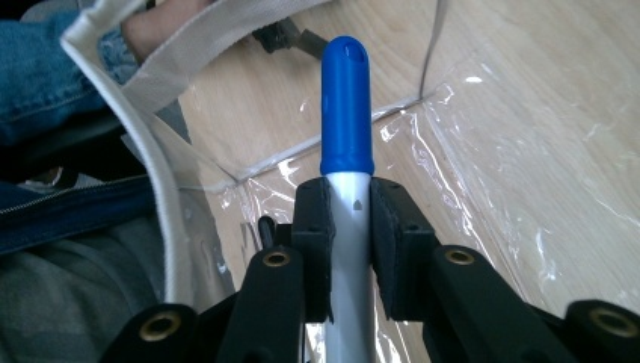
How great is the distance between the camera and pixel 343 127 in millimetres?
109

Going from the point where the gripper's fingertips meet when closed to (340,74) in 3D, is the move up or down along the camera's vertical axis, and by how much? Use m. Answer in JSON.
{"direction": "up", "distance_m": 0.044}

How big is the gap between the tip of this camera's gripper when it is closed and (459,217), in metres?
0.204

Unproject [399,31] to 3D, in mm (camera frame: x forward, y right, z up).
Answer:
(345, 84, 159)

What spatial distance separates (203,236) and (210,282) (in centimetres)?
4.4

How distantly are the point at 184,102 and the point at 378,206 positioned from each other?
13.19 inches

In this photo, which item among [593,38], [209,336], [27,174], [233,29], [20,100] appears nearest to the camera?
[209,336]

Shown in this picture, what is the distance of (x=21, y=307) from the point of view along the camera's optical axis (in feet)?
0.853

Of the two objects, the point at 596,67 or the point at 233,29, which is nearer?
the point at 233,29

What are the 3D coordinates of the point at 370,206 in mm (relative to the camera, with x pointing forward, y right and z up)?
(105, 16, -8)

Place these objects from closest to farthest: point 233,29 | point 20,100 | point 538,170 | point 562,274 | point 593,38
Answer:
point 233,29
point 562,274
point 538,170
point 593,38
point 20,100

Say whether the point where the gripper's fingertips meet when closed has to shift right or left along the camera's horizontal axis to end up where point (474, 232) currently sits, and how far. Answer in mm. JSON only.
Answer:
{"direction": "right", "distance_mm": 122}

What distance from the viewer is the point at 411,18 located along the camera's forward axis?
34.7cm

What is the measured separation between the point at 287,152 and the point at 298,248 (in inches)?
9.96

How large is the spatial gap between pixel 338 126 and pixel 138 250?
0.317 m

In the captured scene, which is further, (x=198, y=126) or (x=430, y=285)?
(x=198, y=126)

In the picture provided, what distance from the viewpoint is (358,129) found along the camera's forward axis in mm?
110

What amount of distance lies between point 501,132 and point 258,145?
23.0cm

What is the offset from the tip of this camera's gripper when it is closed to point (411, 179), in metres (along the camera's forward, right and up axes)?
(0.185, 0.075, 0.009)

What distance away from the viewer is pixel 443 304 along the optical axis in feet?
0.208

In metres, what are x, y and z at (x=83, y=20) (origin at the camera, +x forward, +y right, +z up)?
(0.127, -0.092, 0.063)

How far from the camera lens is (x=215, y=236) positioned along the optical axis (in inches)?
12.47

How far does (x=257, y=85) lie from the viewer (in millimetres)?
354

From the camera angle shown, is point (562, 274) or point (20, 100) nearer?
point (562, 274)

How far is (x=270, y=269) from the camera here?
0.066 meters

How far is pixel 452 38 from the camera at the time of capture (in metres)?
0.331

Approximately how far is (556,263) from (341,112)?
25.1 centimetres
